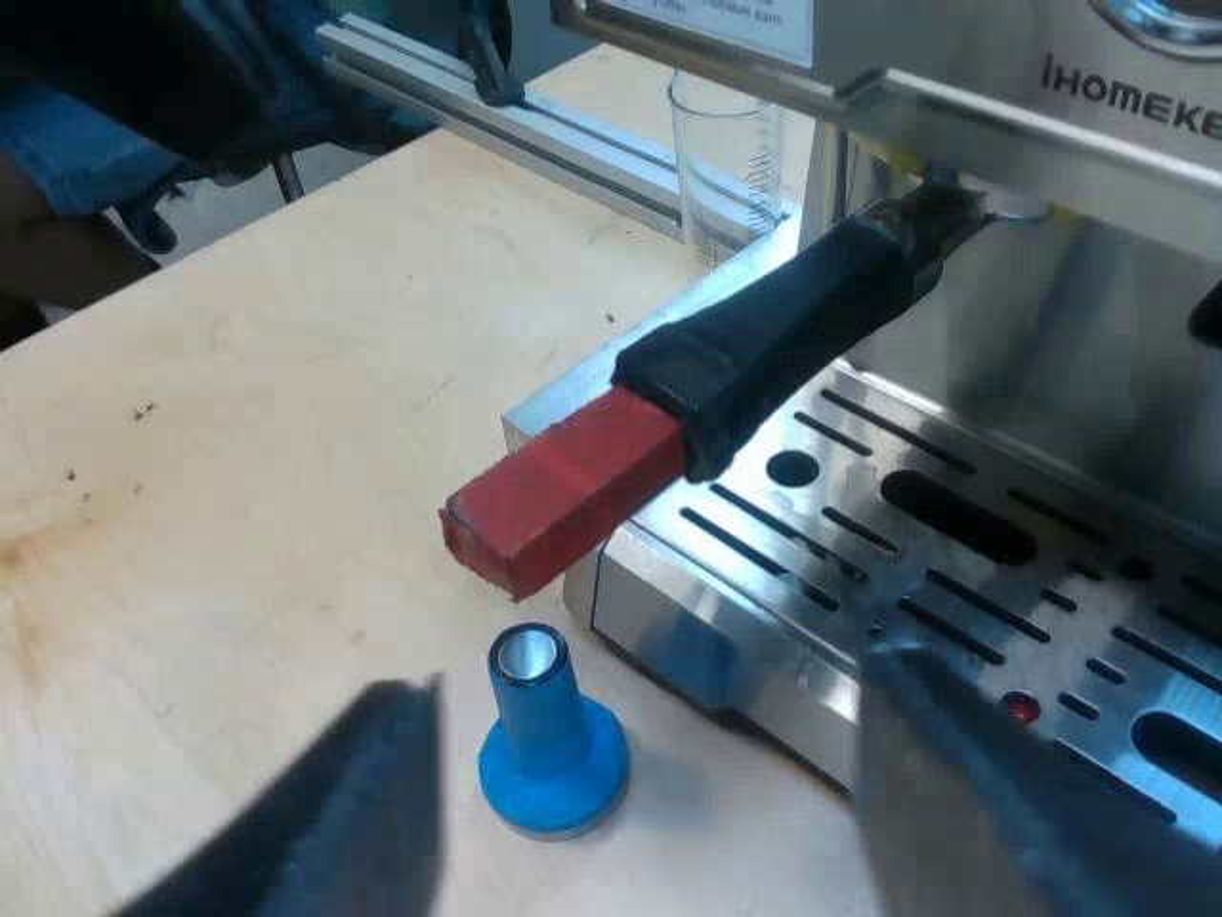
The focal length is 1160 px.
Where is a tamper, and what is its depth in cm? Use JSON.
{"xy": [550, 736], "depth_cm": 36.4}
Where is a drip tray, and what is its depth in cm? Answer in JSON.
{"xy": [955, 556], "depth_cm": 38.1}
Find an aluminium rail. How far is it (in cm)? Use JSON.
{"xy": [516, 127], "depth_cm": 67.8}
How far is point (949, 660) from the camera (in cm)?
35.4
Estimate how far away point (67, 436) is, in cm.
55.0
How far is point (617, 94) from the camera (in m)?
0.739
